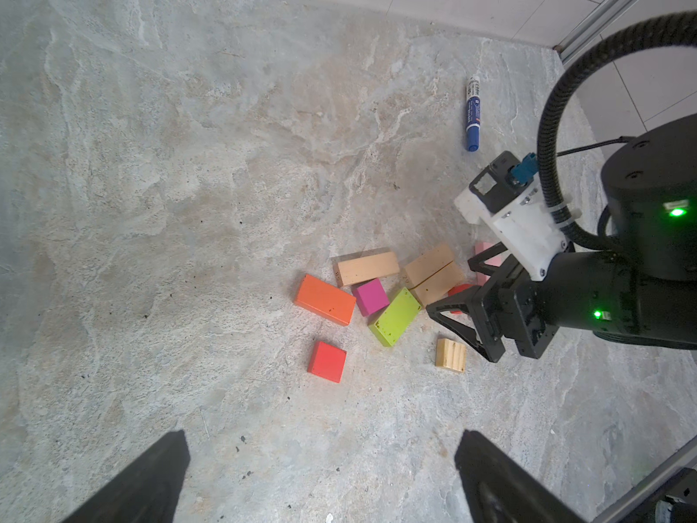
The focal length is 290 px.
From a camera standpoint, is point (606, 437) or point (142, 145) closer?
point (142, 145)

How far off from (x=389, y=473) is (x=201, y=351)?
21.4cm

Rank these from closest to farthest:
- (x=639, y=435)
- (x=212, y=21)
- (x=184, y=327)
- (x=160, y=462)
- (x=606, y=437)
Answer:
(x=160, y=462)
(x=184, y=327)
(x=212, y=21)
(x=606, y=437)
(x=639, y=435)

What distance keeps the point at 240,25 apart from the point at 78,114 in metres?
0.22

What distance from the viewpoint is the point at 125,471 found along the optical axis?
6.5cm

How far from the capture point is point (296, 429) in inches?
10.24

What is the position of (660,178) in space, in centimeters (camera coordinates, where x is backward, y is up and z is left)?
(-15.7, 3.6, -14.7)

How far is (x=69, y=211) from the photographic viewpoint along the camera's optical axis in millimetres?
235

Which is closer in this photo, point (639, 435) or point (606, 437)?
point (606, 437)

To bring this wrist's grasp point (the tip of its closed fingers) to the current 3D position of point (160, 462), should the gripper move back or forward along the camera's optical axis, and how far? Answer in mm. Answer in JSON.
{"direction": "back", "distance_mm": 21}

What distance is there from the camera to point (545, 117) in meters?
0.19

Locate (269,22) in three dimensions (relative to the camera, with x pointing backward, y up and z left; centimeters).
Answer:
(-39.4, 29.4, 10.6)

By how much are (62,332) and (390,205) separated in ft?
1.15

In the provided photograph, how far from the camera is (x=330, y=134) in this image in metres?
0.38

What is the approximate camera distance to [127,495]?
2.28 inches

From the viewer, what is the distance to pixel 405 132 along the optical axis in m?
0.43

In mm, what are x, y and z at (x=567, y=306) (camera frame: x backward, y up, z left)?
(-233, -32, -162)

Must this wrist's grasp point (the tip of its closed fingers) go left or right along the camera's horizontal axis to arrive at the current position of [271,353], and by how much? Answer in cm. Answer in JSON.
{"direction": "left", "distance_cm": 6.6}

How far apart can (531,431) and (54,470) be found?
480mm

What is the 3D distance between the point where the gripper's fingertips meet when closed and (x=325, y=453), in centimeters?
20.8

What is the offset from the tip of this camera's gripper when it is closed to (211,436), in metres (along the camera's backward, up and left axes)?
(-0.140, -0.083, 0.107)

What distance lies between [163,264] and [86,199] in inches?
3.35

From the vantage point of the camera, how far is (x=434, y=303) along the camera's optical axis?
312 mm

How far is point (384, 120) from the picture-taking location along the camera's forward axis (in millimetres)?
425

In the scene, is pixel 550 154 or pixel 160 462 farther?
pixel 550 154

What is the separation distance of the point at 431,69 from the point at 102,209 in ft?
1.63

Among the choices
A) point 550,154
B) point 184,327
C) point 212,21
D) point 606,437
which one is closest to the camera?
point 550,154
